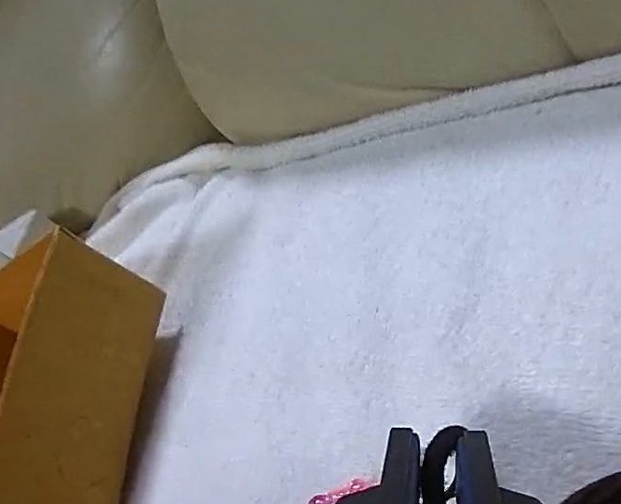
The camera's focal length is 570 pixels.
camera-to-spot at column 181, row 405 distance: 22.5 cm
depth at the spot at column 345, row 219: 23.0 cm
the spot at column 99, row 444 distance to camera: 21.3 cm
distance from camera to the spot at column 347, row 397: 17.3 cm
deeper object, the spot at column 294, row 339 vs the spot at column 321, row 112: the spot at column 321, row 112
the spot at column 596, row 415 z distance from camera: 12.0 cm
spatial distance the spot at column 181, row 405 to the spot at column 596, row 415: 16.3 cm
